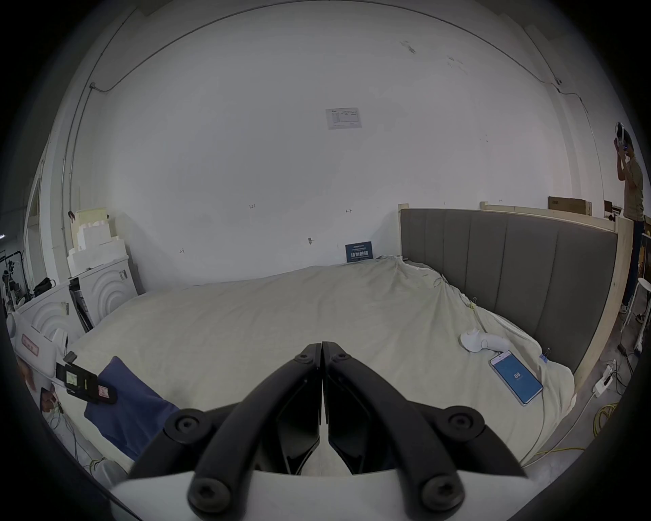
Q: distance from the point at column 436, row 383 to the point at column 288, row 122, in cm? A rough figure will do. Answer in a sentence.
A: A straight line from the point at column 436, row 383 to the point at column 288, row 122 would be 143 cm long.
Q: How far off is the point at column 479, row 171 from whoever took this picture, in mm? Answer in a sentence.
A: From where the picture was taken, the point at column 479, row 171 is about 1151 mm away.
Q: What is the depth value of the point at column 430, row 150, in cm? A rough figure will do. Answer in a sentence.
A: The distance from the camera to the point at column 430, row 150 is 111 cm.
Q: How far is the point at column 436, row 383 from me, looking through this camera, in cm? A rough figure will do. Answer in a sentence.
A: From the lens, the point at column 436, row 383 is about 30 cm away.
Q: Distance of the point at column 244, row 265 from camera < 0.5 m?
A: nope
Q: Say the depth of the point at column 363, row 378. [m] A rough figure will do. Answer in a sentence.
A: The estimated depth of the point at column 363, row 378 from the camera is 0.07 m.
